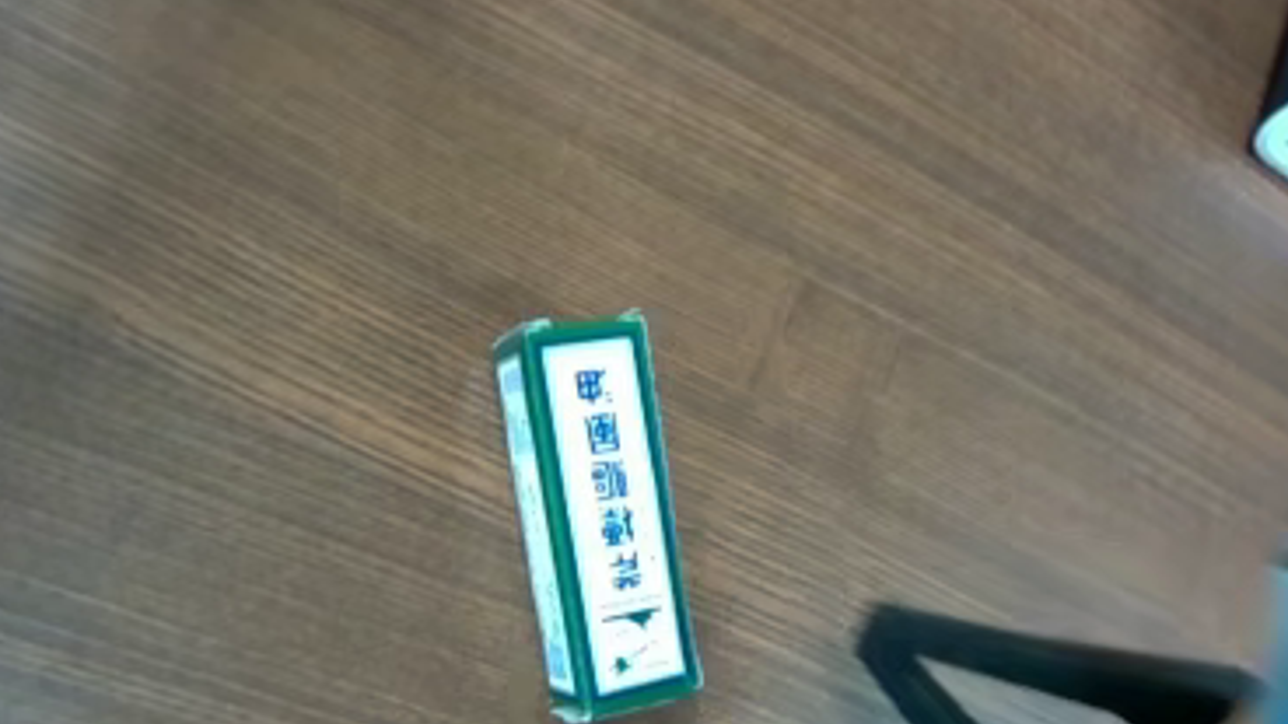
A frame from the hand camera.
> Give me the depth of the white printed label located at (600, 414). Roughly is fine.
27 centimeters.
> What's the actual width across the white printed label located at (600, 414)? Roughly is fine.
2 centimeters.
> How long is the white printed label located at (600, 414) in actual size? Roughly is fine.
8 centimeters.
